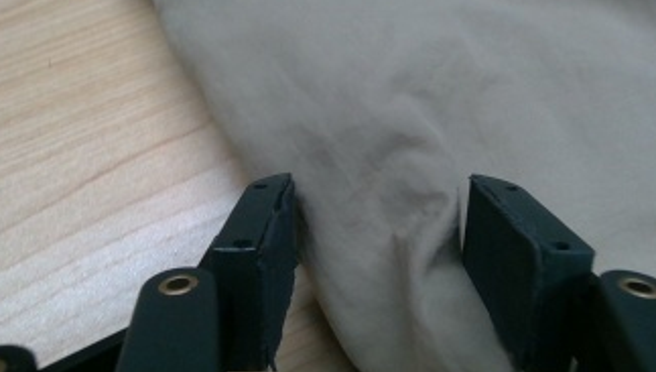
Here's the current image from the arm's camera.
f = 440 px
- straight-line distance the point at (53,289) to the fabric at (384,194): 93 millimetres
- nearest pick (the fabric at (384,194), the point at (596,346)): the point at (596,346)
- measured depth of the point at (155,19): 165 millimetres
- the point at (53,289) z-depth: 120 millimetres
